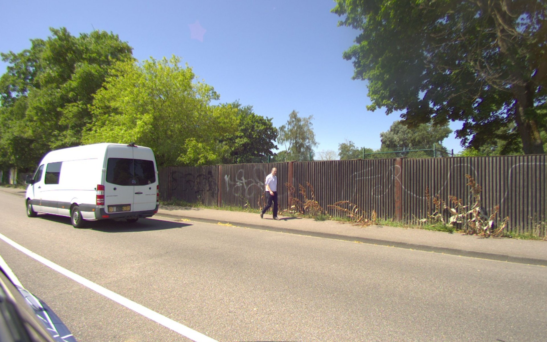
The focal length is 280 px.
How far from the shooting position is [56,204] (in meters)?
9.69

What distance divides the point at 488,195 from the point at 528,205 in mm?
818

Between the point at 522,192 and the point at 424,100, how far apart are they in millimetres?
9244

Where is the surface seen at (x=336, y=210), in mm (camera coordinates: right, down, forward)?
(2383, 1410, 10109)

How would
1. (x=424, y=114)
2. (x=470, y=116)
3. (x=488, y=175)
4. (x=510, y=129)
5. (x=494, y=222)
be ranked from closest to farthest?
(x=494, y=222) → (x=488, y=175) → (x=470, y=116) → (x=424, y=114) → (x=510, y=129)

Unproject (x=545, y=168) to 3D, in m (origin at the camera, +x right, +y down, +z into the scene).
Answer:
(6.83, -0.04, 7.02)

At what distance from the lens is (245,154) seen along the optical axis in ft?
207

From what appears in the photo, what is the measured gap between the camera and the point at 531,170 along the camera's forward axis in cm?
715

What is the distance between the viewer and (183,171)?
601 inches

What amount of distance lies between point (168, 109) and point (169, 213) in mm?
8780

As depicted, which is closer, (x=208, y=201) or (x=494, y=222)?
(x=494, y=222)

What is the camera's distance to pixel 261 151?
63.0 metres

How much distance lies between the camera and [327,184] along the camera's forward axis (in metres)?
10.4

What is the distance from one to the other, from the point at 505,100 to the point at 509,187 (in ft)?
30.2

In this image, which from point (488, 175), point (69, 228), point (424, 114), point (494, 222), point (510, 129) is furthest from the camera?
point (510, 129)

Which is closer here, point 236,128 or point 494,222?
point 494,222

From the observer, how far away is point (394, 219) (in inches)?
348

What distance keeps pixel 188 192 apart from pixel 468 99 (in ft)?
50.1

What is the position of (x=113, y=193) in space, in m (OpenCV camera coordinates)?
(-4.15, 0.62, 7.57)

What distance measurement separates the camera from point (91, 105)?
19023mm

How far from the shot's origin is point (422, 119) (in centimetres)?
1536

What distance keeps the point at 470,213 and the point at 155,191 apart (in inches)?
349
